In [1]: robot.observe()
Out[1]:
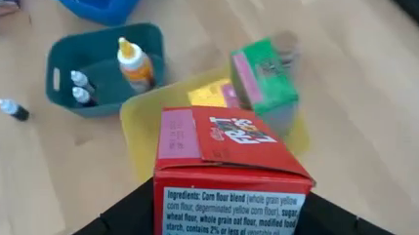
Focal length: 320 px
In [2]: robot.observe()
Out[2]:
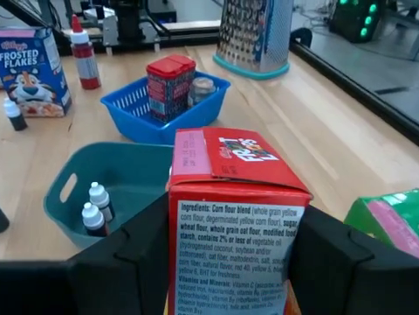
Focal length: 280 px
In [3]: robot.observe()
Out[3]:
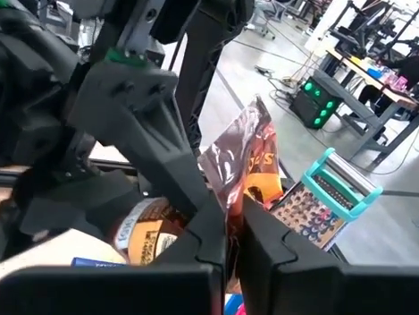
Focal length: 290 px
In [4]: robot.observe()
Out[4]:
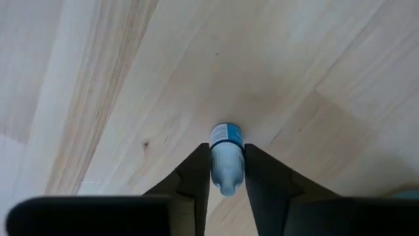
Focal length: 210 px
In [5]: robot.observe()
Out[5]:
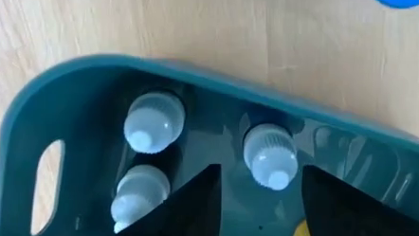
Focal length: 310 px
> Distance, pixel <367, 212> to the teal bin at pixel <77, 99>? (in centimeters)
8.2
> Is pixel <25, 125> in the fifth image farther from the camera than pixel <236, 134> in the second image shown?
no
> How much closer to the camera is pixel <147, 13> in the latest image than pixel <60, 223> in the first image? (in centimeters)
25.6
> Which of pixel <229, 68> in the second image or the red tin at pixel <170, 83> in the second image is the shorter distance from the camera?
red tin at pixel <170, 83> in the second image
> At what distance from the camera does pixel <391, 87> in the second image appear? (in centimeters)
243.9
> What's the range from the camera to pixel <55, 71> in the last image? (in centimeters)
7.0
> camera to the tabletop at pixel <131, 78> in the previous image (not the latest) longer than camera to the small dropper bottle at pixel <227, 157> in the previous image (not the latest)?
yes
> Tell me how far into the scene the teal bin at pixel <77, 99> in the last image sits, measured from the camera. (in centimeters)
9.1
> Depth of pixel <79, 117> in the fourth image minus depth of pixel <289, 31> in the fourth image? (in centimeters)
3.4
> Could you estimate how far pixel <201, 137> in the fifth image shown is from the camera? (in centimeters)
13.5
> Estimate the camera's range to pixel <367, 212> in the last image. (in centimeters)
6.6
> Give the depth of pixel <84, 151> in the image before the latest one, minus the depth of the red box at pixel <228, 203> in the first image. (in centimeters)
6.8
